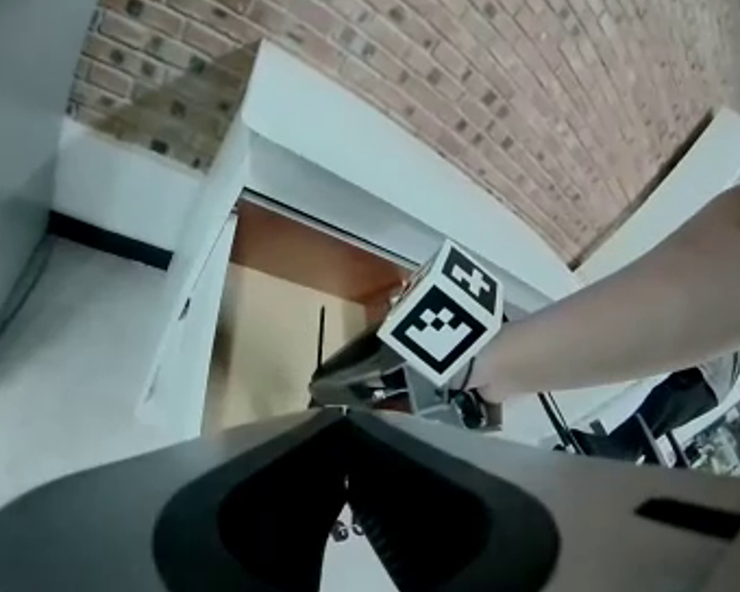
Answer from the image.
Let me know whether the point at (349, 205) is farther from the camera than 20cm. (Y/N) Y.
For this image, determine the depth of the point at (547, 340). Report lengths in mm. 230mm, roughly.
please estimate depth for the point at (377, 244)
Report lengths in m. It's about 0.429m away.
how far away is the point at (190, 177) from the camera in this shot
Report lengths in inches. Looks like 30.4in.
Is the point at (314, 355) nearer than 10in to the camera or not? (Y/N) N.
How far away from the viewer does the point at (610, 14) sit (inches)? Its depth is about 28.1in.
